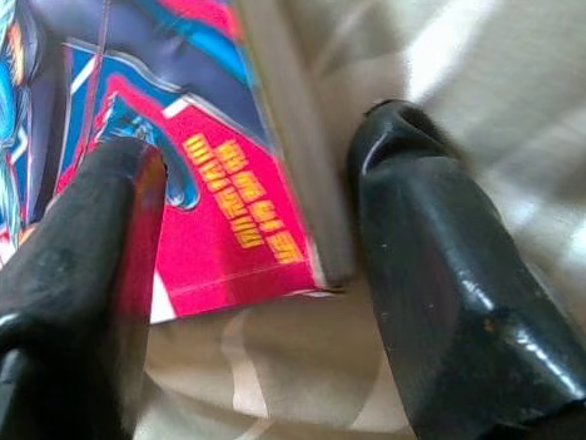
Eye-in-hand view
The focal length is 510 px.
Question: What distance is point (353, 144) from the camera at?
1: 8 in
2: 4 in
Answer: 2

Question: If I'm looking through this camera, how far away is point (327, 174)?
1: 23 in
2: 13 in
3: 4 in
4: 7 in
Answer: 3

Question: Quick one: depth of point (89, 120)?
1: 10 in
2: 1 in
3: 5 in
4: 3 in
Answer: 3

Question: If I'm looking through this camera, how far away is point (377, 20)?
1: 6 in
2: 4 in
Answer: 2

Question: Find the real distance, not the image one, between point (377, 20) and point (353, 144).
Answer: 1 in

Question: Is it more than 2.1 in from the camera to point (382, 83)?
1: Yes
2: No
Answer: 1

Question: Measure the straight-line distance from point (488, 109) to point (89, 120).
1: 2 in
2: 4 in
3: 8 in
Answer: 2

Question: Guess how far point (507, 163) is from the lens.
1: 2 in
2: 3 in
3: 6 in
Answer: 2

